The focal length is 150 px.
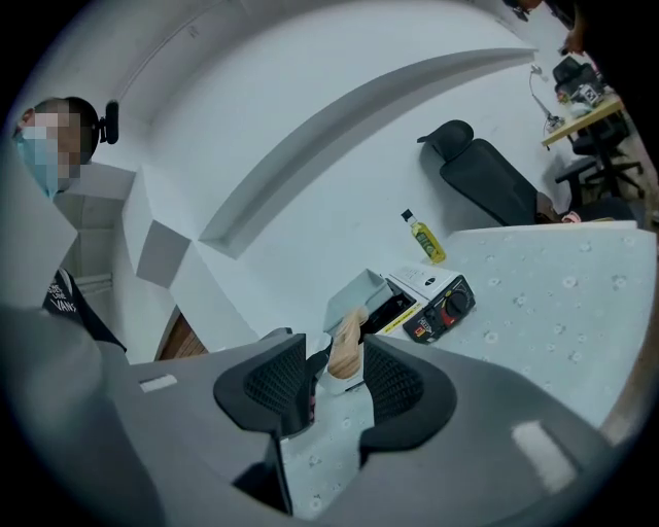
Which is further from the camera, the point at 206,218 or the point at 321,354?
the point at 206,218

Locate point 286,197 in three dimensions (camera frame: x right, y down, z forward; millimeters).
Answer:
(-208, -291, 672)

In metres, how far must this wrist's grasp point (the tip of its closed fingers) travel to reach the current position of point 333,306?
0.328

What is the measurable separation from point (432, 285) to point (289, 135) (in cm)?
68.0

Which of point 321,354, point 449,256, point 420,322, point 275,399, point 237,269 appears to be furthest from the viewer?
point 237,269

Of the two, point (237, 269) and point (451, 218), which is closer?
point (451, 218)

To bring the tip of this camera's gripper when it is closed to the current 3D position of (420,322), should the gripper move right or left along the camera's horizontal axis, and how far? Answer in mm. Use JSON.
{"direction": "right", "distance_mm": 149}

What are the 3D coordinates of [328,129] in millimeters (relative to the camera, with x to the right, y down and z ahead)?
(-15, -614, 603)

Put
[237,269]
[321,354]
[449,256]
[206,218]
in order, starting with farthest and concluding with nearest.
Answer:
[237,269] > [206,218] > [449,256] > [321,354]

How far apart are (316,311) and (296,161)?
0.710 m

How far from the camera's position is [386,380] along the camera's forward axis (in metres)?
0.077

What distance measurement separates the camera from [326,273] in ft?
2.227

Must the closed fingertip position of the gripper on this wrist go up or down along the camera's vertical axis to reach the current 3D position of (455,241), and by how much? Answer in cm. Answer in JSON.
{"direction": "up", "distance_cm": 12.1}

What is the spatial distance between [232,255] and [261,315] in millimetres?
349

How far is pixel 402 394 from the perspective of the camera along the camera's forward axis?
0.062 metres

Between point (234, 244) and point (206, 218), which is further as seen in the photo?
point (234, 244)

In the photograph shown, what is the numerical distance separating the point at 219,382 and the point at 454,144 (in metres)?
0.866

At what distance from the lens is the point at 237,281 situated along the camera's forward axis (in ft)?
2.146

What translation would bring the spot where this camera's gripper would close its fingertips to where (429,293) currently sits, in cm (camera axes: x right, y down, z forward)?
(17.0, 0.3, 12.7)

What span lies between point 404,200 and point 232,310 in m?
0.853

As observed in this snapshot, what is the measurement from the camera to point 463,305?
0.688 feet

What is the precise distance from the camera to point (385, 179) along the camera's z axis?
613mm

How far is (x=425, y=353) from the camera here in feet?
0.231

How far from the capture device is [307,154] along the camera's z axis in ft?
2.109

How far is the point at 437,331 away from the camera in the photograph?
22.0cm

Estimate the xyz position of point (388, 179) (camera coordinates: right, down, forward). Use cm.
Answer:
(24.4, -35.1, 61.1)

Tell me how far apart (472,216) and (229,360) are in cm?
90.5
